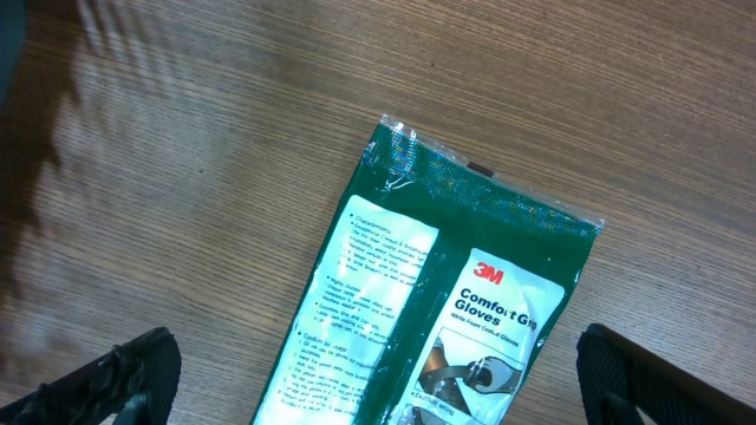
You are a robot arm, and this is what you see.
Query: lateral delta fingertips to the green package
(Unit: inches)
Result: Right: 1.6 inches.
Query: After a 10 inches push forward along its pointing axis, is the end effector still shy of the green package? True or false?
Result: False.
